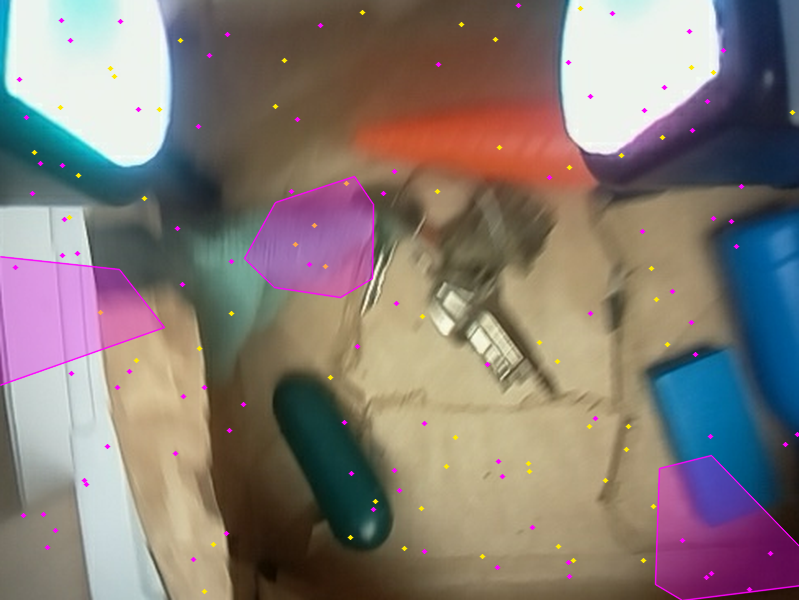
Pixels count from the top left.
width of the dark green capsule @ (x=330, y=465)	0.024 metres
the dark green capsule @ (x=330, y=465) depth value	0.205 metres
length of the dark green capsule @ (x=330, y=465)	0.074 metres
